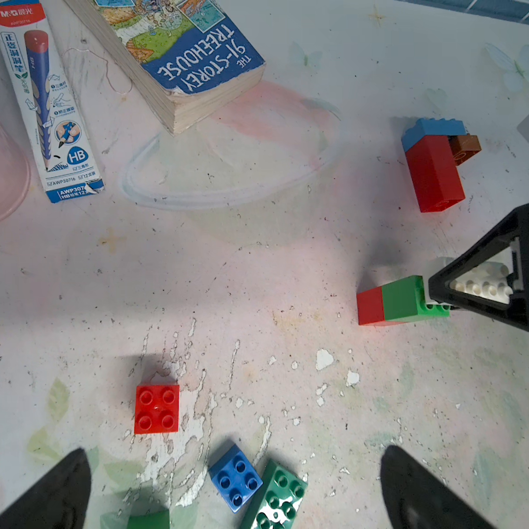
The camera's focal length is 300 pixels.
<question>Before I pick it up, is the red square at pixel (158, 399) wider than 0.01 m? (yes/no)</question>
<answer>yes</answer>
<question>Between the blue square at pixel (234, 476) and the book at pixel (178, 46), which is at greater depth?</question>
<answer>the book</answer>
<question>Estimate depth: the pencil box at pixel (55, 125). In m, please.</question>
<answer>0.269 m</answer>
